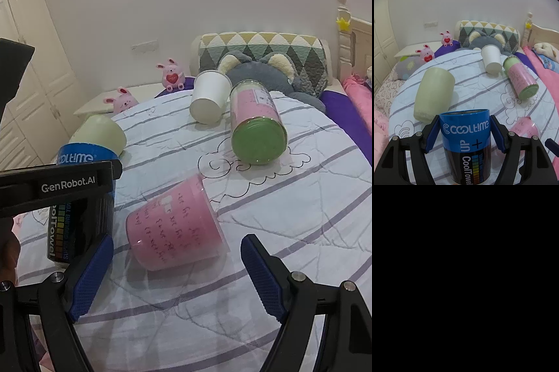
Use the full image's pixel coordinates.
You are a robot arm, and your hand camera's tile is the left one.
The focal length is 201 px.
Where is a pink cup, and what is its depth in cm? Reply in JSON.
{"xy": [176, 225], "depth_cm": 13.5}
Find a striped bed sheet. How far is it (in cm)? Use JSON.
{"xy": [294, 222], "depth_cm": 16.2}
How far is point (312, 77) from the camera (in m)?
0.656
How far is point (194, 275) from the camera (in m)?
0.154
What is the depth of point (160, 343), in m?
0.117
